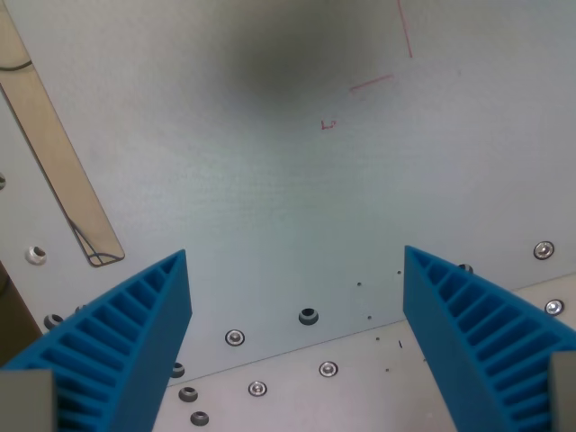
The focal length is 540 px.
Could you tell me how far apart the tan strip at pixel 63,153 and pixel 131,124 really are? That's roughly 6.0 cm.
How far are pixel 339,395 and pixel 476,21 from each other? Looks like 35.0 cm.
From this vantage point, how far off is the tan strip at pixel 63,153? 43.0 cm from the camera.
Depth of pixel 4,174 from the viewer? Roughly 43.6 cm from the viewpoint.
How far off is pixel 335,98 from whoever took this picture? Looks like 41.7 cm.
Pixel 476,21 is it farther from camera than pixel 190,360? no
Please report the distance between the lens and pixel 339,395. Maybe 53.2 cm.
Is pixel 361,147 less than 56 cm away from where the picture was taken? yes
